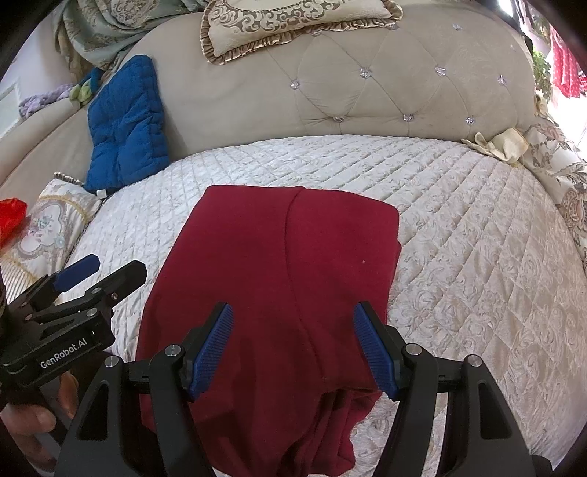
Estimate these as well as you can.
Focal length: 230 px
<question>What's nearer the camera in this picture, point x=146, y=122 or point x=320, y=225?</question>
<answer>point x=320, y=225</answer>
<question>For point x=201, y=82 and point x=471, y=332, whose distance to the camera is larger?</question>
<answer>point x=201, y=82</answer>
<question>Quick one: depth of point x=335, y=252?</question>
<answer>151 mm</answer>
